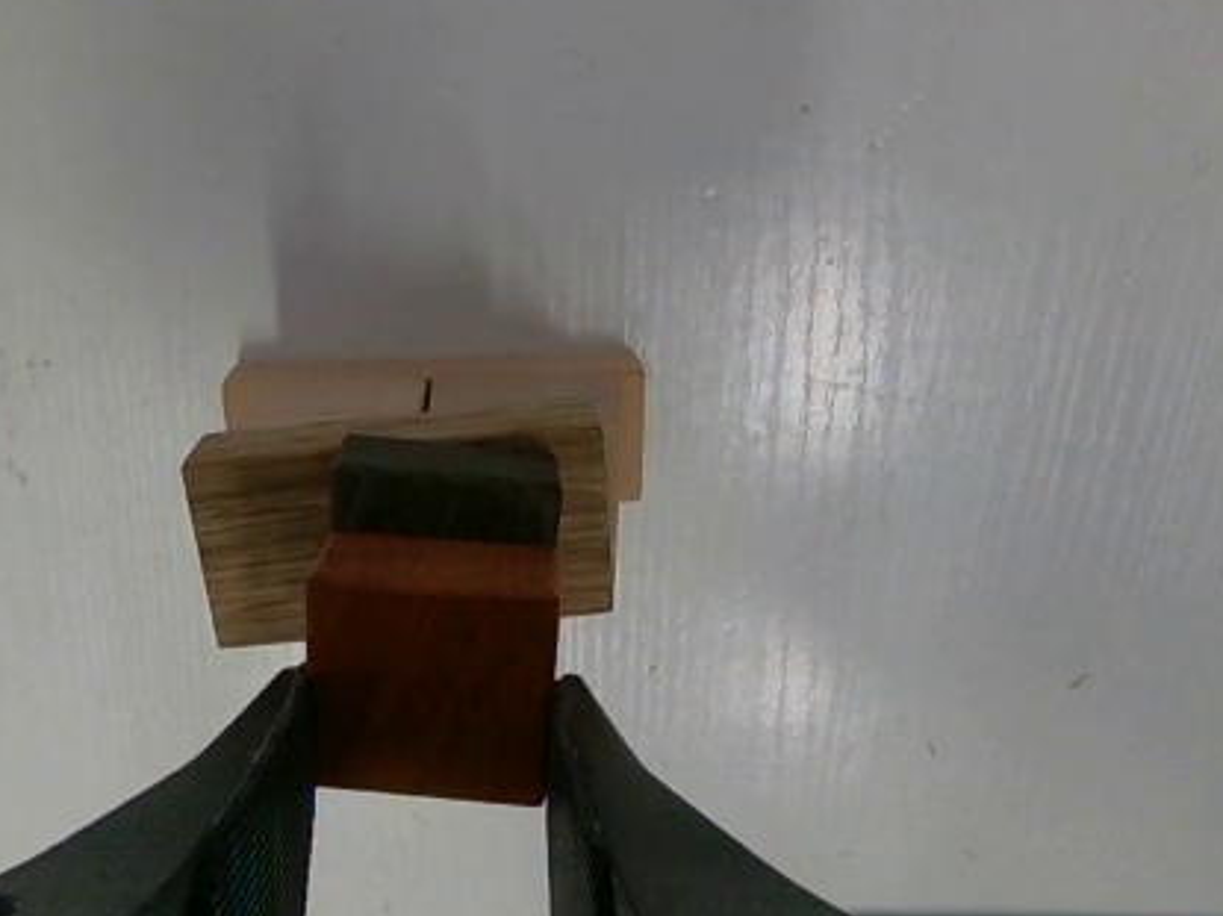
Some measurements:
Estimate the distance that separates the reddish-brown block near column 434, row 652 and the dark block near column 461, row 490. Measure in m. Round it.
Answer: 0.02m
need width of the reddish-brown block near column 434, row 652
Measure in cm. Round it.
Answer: 3cm
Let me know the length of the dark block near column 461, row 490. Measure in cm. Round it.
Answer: 3cm
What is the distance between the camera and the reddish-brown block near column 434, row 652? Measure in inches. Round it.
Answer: 5in
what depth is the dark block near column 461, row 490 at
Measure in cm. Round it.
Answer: 15cm
